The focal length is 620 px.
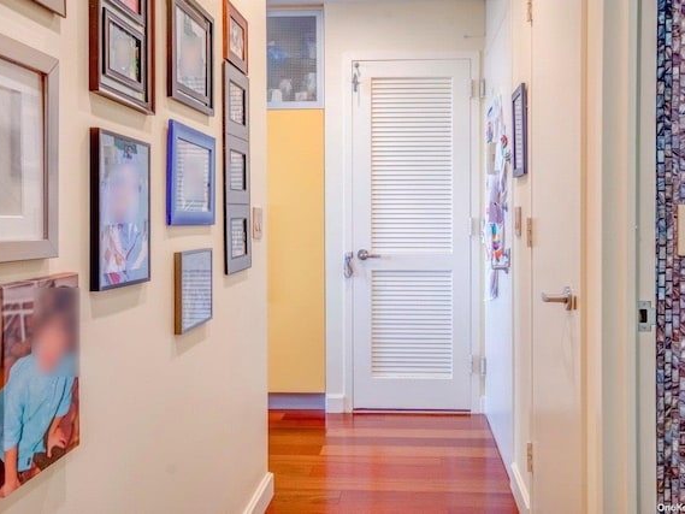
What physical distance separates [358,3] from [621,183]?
279 cm

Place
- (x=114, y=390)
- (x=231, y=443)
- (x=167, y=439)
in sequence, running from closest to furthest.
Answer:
1. (x=114, y=390)
2. (x=167, y=439)
3. (x=231, y=443)

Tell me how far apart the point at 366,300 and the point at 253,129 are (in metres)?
1.70

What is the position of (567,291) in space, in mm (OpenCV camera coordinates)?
(609, 95, 1680)

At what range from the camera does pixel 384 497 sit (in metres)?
2.58

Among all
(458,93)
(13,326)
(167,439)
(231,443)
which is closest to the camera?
(13,326)

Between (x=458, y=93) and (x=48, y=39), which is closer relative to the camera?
(x=48, y=39)

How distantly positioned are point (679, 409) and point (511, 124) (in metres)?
1.56

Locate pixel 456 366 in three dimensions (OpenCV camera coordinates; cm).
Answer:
(69, 66, 375)

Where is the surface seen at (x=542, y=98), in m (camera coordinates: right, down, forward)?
(0.65, -0.52, 2.01)

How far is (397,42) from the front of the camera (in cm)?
373

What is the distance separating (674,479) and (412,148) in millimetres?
2679

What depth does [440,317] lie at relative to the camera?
3.76 m

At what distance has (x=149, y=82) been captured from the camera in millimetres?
1373

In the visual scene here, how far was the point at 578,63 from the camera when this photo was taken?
1.54 m

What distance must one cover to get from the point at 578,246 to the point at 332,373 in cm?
247

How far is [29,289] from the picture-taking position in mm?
918

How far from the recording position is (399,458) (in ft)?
9.93

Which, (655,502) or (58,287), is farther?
(655,502)

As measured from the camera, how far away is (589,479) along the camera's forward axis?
146 cm

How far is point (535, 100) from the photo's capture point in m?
2.15

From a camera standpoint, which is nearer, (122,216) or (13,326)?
(13,326)

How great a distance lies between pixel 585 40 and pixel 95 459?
1.42m
